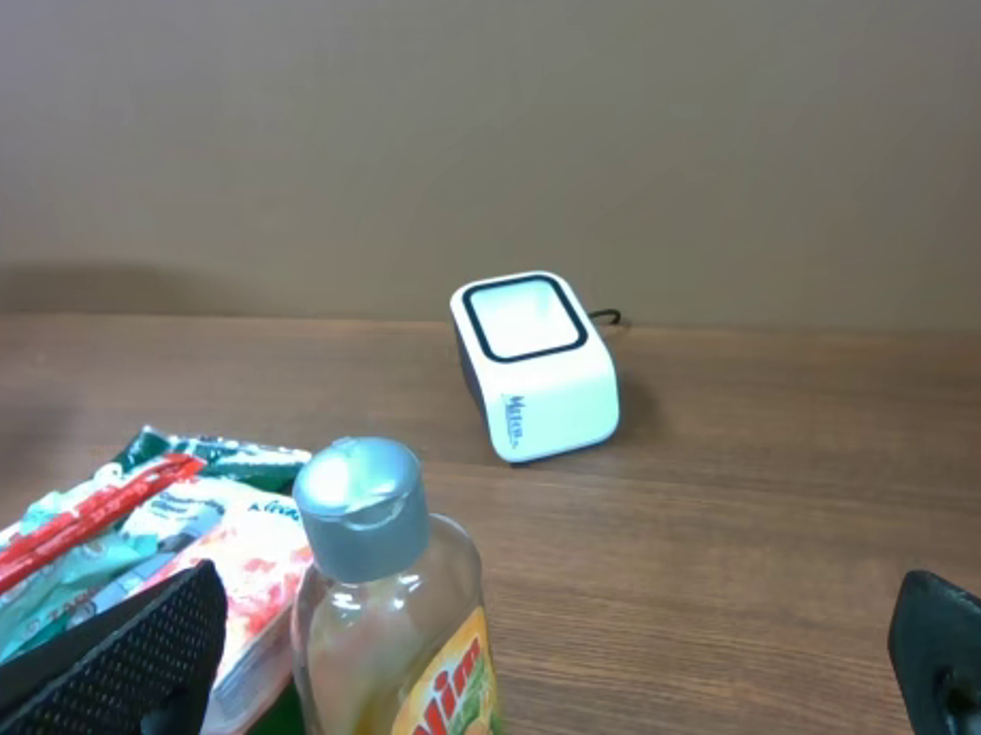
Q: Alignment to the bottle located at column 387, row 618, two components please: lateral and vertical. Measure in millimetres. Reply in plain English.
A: Before approaching the bottle located at column 387, row 618, the arm must first move 43 millimetres left and 63 millimetres down.
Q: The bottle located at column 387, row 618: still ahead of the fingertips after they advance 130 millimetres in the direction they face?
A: no
